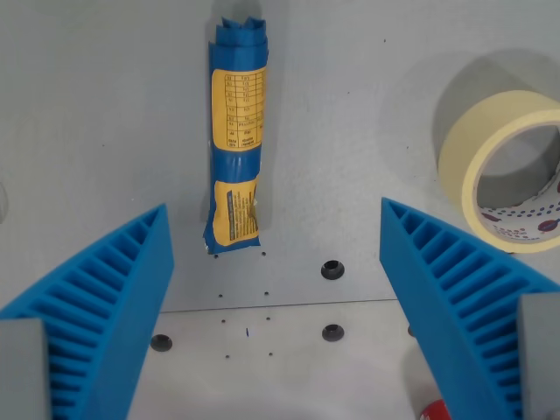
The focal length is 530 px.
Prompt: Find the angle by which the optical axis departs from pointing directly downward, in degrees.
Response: 26°

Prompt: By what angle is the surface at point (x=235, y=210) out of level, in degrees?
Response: 7°

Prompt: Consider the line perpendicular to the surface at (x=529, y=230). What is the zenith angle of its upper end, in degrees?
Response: 90°

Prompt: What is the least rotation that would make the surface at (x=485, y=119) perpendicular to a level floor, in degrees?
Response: 0°

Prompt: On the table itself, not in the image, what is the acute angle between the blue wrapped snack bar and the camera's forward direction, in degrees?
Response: 6°

